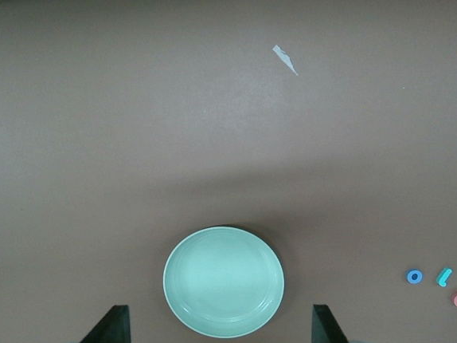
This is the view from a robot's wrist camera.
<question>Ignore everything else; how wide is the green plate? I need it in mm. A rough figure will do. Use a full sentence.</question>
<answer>The green plate measures 200 mm across.</answer>
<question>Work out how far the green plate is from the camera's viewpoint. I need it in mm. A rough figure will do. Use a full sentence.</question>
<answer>From the look of it, the green plate is 529 mm from the camera.</answer>
